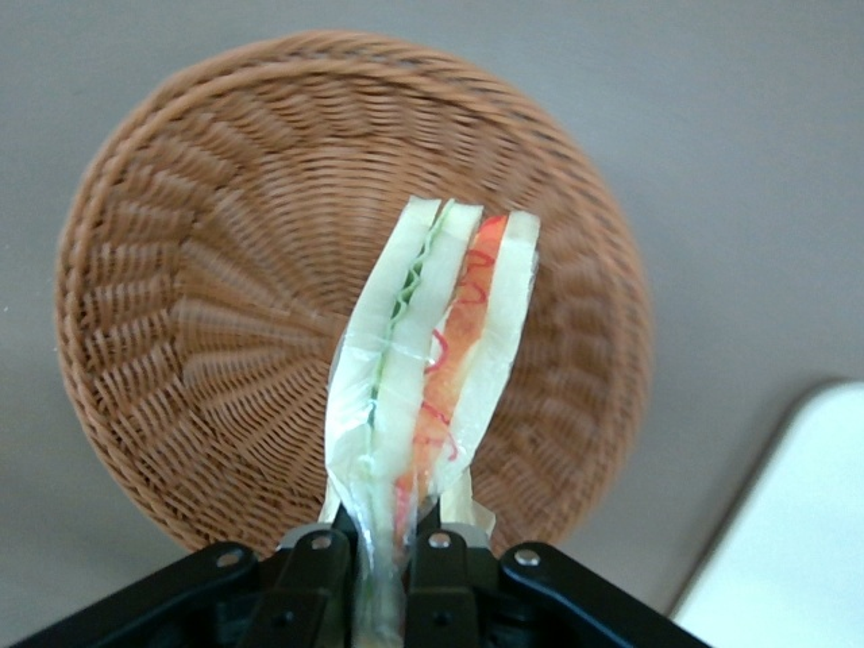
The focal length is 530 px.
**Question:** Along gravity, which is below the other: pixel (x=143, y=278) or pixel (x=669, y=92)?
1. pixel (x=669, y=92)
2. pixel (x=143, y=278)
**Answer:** 1

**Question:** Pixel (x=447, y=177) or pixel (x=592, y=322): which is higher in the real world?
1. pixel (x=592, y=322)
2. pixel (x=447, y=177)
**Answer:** 1

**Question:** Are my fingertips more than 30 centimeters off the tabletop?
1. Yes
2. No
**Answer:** 2

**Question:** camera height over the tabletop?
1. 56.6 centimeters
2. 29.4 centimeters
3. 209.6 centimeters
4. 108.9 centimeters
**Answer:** 2

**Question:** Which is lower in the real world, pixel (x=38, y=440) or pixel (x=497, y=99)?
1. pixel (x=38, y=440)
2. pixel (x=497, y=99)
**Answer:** 1

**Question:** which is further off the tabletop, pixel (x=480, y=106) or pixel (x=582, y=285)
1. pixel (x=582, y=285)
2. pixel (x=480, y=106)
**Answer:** 2

